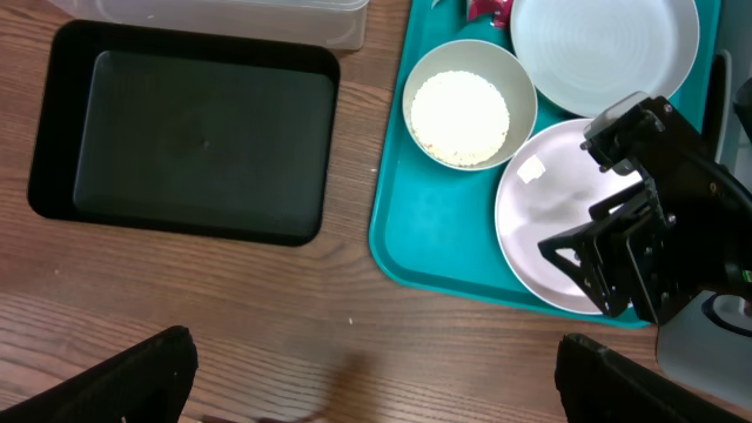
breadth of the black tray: 26.5 centimetres
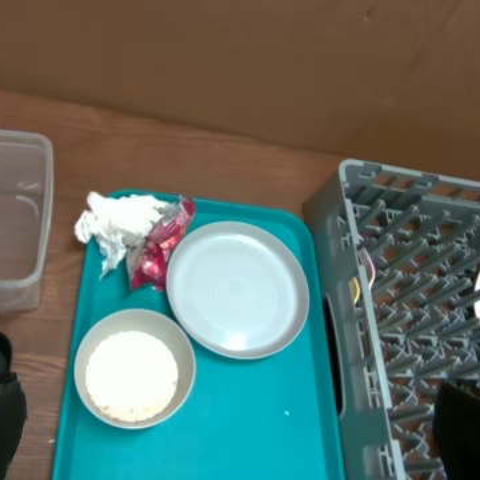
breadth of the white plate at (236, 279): 18.6 centimetres
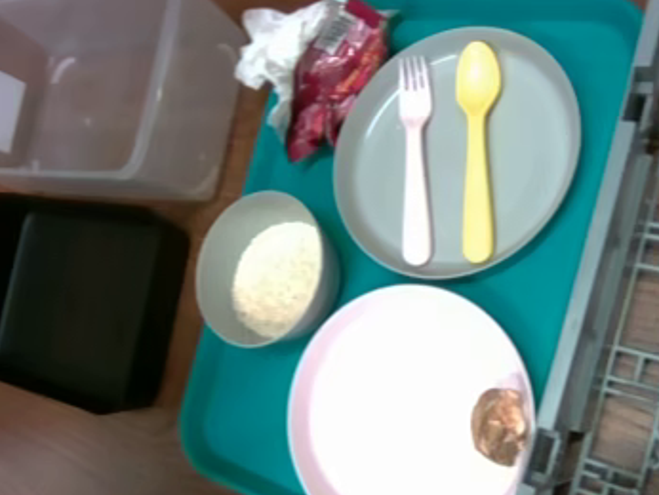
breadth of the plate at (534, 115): 18.6 centimetres
